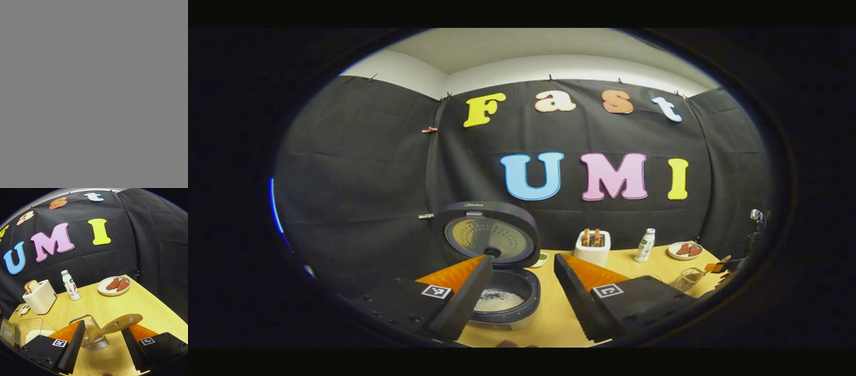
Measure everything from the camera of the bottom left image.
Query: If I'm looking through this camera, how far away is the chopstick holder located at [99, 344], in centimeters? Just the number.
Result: 15.7
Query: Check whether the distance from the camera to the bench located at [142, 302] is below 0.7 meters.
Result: yes
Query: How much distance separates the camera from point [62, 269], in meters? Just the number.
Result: 0.701
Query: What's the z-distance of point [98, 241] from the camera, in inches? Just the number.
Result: 26.7
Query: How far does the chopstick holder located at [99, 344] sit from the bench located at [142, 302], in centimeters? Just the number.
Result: 27.3
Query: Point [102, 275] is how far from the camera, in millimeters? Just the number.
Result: 796
